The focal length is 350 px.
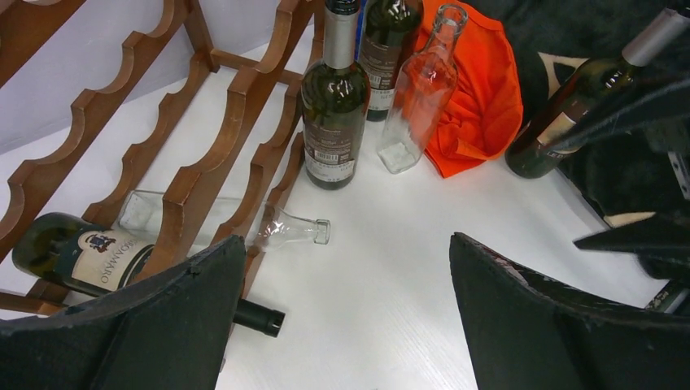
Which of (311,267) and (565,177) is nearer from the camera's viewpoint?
(311,267)

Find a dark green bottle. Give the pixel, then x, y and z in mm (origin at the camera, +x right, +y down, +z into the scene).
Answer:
(73, 252), at (-291, 59, 365)

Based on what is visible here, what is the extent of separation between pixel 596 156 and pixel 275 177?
46.1cm

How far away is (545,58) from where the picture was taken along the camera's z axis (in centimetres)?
49.1

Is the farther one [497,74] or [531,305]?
[497,74]

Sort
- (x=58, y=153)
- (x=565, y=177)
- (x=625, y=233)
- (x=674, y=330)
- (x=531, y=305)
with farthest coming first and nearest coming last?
1. (x=565, y=177)
2. (x=58, y=153)
3. (x=625, y=233)
4. (x=531, y=305)
5. (x=674, y=330)

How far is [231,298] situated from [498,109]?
0.484 m

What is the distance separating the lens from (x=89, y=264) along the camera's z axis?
364mm

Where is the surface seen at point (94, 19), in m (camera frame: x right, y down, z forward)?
(-0.330, -0.228, 0.449)

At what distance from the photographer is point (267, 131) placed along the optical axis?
55.6cm

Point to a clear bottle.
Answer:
(277, 231)

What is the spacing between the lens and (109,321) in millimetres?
64

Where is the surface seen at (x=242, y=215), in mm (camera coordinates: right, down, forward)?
(-109, 20, 355)

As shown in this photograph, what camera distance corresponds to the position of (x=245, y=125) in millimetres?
275

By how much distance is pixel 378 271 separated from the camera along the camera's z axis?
1.563 ft

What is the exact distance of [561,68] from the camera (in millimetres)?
482

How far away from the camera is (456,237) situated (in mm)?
141

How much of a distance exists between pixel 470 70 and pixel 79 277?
1.865 ft

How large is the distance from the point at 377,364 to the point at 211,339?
365 mm
